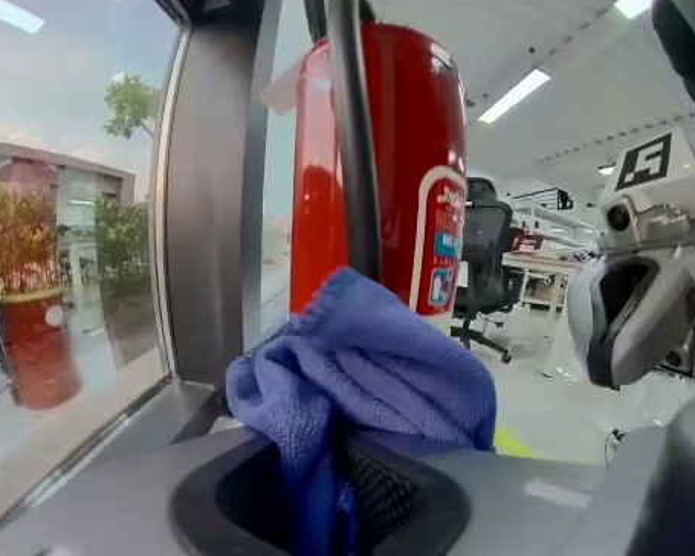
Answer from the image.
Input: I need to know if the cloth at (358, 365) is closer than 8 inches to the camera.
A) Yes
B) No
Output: A) Yes
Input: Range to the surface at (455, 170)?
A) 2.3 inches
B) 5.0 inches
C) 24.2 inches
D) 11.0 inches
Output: B) 5.0 inches
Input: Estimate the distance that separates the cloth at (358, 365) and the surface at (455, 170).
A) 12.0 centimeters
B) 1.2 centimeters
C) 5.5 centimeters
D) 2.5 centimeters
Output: A) 12.0 centimeters
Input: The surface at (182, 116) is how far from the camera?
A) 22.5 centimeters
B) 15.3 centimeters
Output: A) 22.5 centimeters
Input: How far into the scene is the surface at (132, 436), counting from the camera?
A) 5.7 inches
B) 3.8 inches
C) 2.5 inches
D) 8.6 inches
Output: A) 5.7 inches
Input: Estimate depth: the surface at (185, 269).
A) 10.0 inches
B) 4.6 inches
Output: A) 10.0 inches
